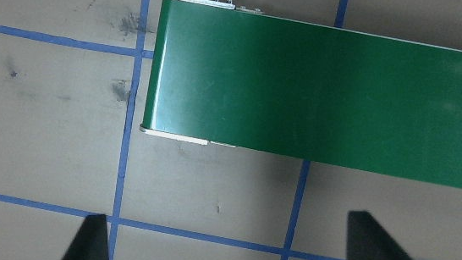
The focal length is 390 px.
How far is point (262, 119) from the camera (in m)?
0.43
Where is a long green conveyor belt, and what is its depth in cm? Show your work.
Location: (308, 91)
Endpoints: (301, 156), (324, 26)
Size in the image = √((324 - 301)² + (156 - 26)²) = 132 px
True size ≈ 14.4 cm
Depth = focal length · true size / size in the image = 390 · 14.4 / 132 = 42.5 cm
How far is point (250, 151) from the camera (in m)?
0.52
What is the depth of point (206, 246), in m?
0.54
